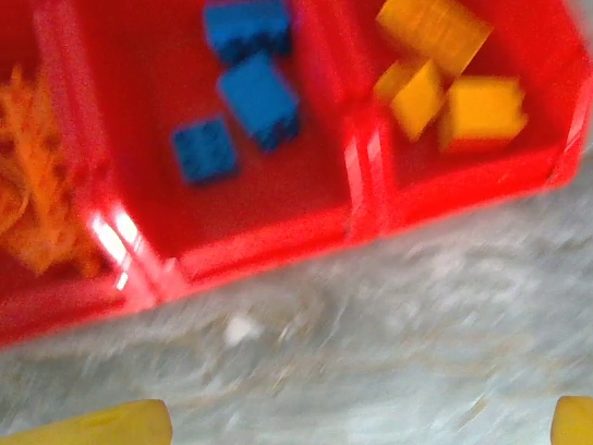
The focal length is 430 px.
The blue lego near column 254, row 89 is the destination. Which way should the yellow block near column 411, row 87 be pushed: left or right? left
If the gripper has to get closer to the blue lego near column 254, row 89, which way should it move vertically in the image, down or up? up
